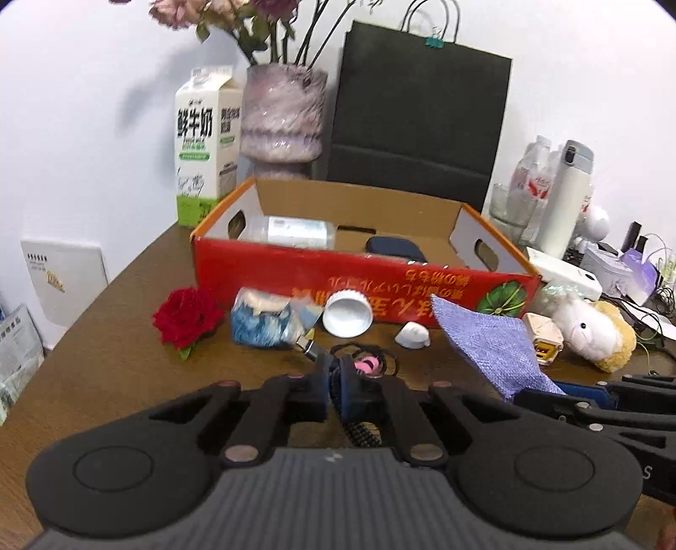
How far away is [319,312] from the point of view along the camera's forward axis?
0.249 metres

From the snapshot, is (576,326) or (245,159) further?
(245,159)

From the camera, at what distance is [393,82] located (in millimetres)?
386

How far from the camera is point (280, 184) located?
44.2cm

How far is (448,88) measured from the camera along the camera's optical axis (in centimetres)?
38.1

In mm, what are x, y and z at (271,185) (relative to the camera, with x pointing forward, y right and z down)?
(443, -94, -143)

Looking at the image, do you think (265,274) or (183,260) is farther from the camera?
(183,260)

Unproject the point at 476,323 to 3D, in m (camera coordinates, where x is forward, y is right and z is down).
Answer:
(0.210, 0.102, 0.029)

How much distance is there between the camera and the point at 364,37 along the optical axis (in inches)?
13.81

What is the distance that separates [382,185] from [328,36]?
28.8cm

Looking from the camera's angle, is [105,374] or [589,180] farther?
[589,180]

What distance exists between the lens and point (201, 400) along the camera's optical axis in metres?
0.081

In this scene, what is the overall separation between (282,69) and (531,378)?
1.467 ft

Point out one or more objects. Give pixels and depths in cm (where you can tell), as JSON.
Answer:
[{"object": "black braided cable", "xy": [363, 432]}, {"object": "pouch", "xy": [490, 343], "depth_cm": 19.4}, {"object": "red cardboard box", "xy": [380, 279], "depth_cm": 26.2}]

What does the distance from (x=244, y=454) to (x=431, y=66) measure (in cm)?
50.0

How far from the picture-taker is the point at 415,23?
402 millimetres

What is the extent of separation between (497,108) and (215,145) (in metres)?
0.406

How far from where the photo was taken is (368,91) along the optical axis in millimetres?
392
